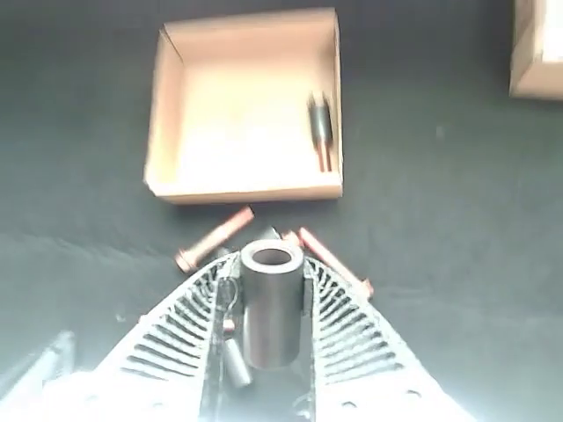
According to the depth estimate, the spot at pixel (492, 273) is three hundred ten millimetres from the camera.
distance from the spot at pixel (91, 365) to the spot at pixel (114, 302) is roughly fifty-five millimetres
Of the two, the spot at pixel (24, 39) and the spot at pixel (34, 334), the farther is the spot at pixel (24, 39).
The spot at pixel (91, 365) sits three hundred forty-nine millimetres from the camera.
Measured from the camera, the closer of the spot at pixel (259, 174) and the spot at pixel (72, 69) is the spot at pixel (259, 174).
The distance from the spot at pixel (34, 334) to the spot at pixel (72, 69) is two hundred sixty-six millimetres.
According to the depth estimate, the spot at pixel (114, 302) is three hundred fifty-seven millimetres from the camera.
